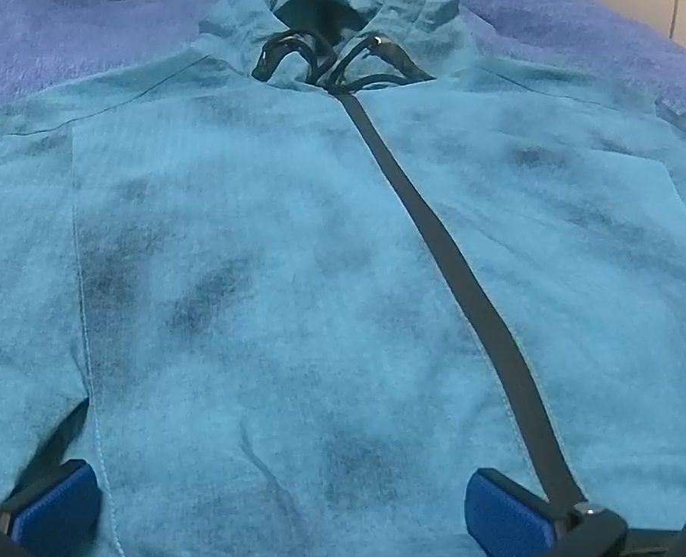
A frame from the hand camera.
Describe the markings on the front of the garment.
The front has dark, smudgy patches scattered over the blue fabric.

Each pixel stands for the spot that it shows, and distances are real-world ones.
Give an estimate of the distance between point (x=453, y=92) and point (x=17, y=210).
Looks like 322 mm.

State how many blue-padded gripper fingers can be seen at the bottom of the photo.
Two blue-padded gripper fingers can be seen.

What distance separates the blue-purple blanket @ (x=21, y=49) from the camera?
669 mm, roughly.

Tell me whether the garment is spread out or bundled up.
Spread out flat

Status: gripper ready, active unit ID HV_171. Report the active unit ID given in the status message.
The active unit ID is HV_171.

